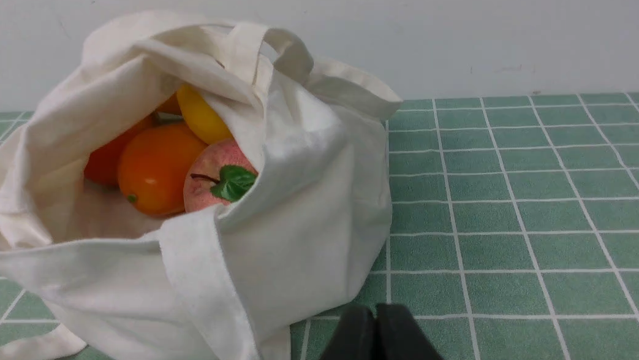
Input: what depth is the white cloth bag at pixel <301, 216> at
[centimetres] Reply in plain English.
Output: The camera sees the white cloth bag at pixel <301, 216> at a depth of 25.7 centimetres.
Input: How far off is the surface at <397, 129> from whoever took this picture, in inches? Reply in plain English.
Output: In camera coordinates, the surface at <397, 129> has a depth of 19.1 inches.
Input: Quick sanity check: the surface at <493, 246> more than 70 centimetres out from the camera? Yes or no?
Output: No.
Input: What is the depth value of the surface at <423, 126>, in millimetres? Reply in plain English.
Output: Along the camera's viewing axis, the surface at <423, 126> is 489 millimetres out.
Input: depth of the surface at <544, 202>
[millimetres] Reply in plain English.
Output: The surface at <544, 202> lies at roughly 390 millimetres from the camera.
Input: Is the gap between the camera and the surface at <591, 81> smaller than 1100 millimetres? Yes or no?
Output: Yes.
